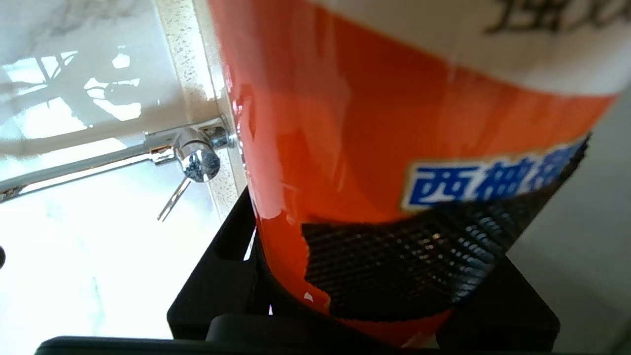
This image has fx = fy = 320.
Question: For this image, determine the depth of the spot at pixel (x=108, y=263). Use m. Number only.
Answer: 0.54

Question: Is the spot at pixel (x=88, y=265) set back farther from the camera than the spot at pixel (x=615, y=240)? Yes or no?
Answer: Yes.

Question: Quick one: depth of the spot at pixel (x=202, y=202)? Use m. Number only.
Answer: 0.56

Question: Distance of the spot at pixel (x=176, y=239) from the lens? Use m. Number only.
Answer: 0.57

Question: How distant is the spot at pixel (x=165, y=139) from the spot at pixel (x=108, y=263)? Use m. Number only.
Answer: 0.27

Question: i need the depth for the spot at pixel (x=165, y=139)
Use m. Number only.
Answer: 0.42

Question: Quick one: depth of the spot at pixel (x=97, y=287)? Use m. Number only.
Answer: 0.55

